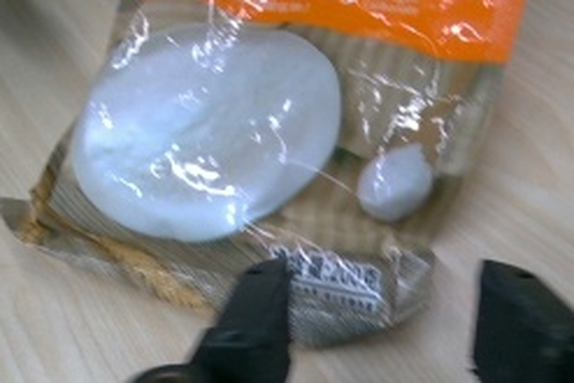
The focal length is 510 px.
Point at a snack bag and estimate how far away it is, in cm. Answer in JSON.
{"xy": [270, 138], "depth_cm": 15.4}
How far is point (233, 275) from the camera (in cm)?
15.4
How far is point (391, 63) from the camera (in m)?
0.168
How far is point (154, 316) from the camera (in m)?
0.166
